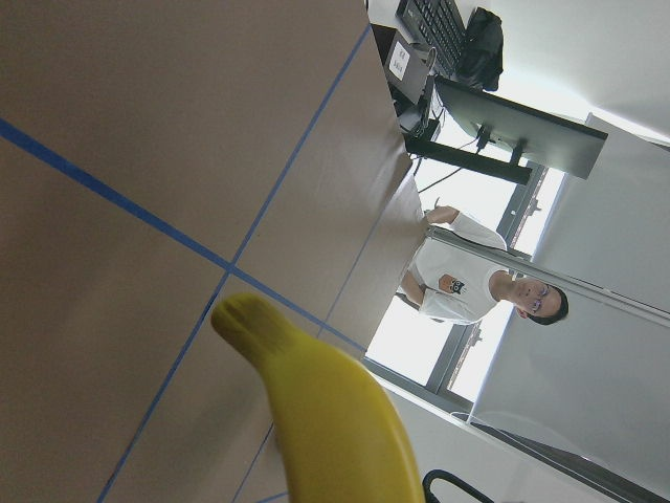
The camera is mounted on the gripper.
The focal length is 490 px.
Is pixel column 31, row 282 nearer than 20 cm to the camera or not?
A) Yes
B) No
B) No
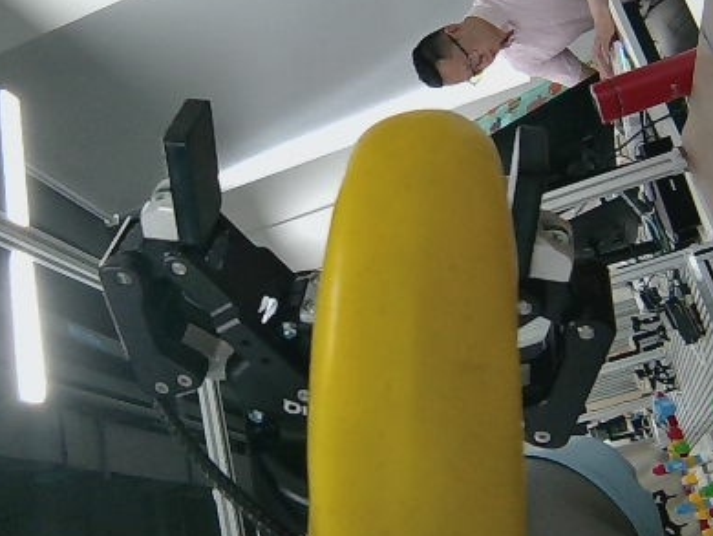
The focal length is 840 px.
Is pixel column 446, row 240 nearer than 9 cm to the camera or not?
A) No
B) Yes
A) No
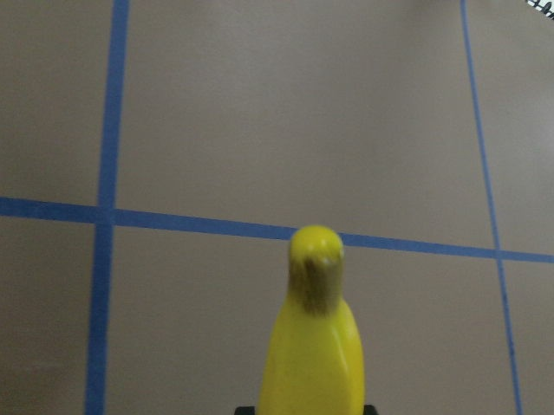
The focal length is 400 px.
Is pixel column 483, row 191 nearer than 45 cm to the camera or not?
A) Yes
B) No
A) Yes
